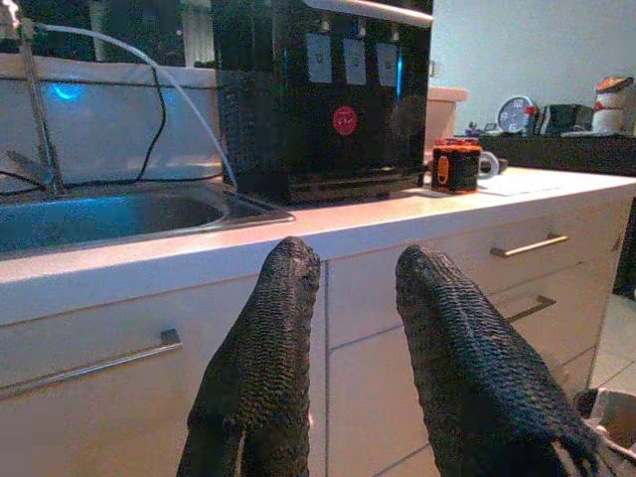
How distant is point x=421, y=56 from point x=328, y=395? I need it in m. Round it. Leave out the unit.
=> 0.55
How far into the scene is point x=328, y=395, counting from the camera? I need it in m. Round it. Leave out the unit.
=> 0.51
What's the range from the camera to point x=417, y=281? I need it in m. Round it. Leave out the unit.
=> 0.08
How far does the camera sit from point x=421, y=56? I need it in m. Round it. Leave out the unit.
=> 0.66
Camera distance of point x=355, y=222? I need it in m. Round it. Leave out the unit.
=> 0.49
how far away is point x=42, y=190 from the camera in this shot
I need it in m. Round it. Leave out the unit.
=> 0.69
